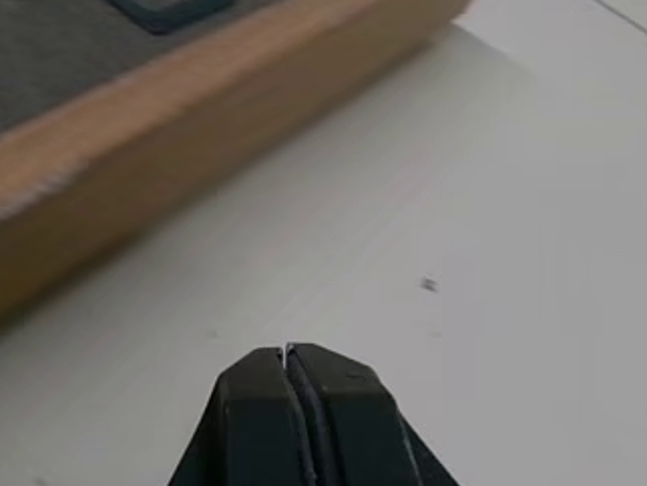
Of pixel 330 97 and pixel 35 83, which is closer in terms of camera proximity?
pixel 35 83

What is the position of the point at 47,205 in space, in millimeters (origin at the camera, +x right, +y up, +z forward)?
(-39, 5, 109)

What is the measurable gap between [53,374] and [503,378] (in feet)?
0.25

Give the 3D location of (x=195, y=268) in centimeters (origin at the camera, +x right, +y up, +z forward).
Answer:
(-2.2, -0.4, 13.3)

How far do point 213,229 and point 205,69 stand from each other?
28 mm

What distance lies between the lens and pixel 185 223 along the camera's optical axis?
13.9cm

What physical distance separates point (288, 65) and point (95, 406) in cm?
7.2

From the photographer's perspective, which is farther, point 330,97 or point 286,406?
point 330,97

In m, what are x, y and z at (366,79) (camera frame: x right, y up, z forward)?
(0.009, 0.037, 0.185)

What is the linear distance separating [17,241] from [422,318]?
71 millimetres

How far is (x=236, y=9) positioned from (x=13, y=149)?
0.195 feet

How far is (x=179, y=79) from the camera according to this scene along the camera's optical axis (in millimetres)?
129

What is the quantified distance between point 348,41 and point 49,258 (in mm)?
79

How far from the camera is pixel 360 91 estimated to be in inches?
7.18

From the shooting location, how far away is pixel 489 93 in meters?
0.20

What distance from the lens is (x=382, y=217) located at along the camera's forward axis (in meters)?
0.16

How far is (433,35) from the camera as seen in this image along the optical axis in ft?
0.67

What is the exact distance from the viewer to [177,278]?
0.13 meters

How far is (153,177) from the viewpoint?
0.424ft

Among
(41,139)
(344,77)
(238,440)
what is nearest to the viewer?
(238,440)

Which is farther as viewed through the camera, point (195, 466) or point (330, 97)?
point (330, 97)

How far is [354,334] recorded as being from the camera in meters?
0.13

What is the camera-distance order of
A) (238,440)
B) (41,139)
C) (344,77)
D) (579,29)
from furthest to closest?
(579,29)
(344,77)
(41,139)
(238,440)
